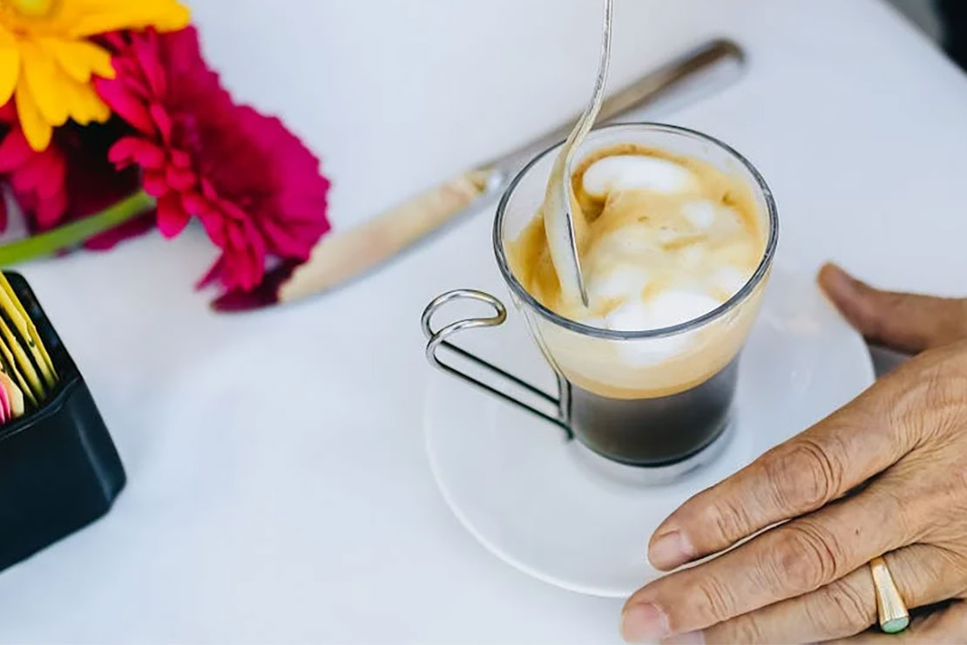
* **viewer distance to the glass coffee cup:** 0.524 m
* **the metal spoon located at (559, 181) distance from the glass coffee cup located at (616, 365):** 0.051 m
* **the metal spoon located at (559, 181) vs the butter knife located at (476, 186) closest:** the metal spoon
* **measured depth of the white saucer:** 0.559 m
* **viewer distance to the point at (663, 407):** 0.552 m
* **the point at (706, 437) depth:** 0.572 m
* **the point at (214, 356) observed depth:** 0.591 m
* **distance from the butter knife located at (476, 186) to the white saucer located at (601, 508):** 0.122 m
